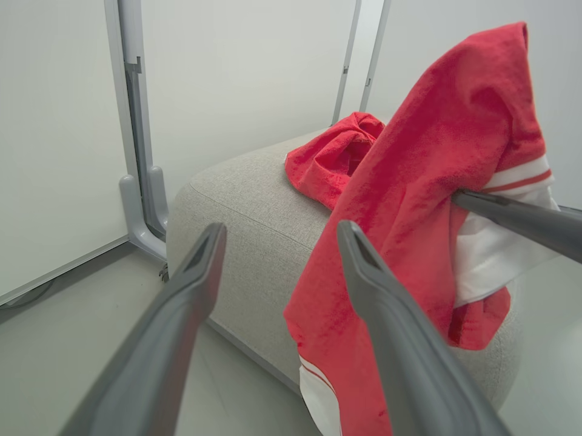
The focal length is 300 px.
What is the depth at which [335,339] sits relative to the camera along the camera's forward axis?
26.1cm

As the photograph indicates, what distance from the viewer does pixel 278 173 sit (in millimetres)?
510

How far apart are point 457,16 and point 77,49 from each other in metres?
1.213

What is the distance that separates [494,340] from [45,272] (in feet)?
2.629

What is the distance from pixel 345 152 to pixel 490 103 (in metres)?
0.267

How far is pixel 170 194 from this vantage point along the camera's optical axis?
840 mm

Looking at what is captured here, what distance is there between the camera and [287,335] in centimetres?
42.0

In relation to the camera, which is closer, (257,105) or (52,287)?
(52,287)

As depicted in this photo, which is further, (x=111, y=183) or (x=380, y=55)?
(x=380, y=55)

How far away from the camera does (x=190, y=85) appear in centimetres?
75.2

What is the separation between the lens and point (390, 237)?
199mm

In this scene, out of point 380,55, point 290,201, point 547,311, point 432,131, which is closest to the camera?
point 432,131

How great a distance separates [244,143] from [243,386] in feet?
2.428

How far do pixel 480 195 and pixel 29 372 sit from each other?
0.747 metres

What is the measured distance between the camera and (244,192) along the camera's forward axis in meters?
0.468

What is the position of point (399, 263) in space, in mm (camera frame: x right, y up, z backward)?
(73, -30, -199)

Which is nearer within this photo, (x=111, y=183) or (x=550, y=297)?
(x=111, y=183)

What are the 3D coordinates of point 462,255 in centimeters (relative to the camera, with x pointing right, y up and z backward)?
(10.8, -2.4, -18.6)

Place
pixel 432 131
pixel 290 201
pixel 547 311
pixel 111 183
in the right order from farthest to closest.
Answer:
pixel 547 311 → pixel 111 183 → pixel 290 201 → pixel 432 131

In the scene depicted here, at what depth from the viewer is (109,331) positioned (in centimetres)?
61.6

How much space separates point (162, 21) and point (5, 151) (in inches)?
16.03

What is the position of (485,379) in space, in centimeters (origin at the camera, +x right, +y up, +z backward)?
(20.4, -17.1, -30.6)

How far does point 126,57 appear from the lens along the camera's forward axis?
0.602 meters
